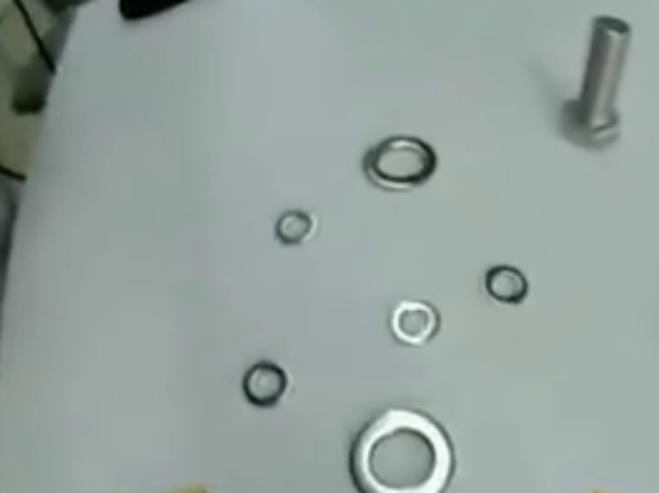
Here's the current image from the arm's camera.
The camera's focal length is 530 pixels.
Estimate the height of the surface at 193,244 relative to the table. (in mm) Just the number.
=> 0
